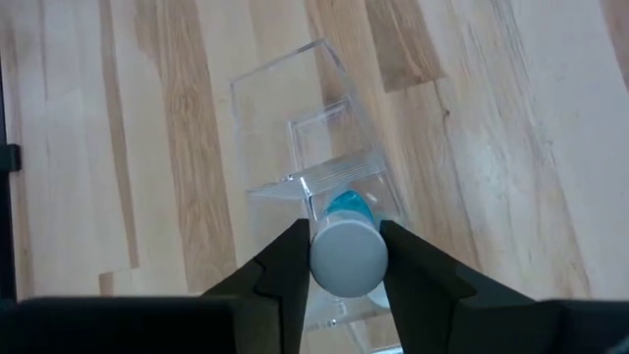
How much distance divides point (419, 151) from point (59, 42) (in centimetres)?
34.7

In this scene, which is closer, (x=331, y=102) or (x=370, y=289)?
(x=370, y=289)

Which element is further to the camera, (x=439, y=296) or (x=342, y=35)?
(x=342, y=35)

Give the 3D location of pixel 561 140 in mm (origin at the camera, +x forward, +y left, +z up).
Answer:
(188, -147, 23)

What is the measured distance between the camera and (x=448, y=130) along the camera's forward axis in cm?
20.5

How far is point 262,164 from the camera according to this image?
23.8cm

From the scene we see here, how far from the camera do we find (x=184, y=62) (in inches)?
10.35

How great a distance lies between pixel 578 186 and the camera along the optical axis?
184 mm

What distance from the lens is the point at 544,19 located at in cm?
19.5

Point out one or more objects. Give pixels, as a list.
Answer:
- clear plastic compartmented holder [312,157]

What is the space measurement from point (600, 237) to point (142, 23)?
14.66 inches

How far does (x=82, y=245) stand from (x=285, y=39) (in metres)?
0.249

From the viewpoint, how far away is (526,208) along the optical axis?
19.0 cm

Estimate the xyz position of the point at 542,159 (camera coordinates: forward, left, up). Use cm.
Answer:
(19.0, -13.7, 1.1)

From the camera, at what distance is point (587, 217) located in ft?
0.597

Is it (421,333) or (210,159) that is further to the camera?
(210,159)

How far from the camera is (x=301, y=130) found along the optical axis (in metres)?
0.232

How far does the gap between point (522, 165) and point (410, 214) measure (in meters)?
0.073
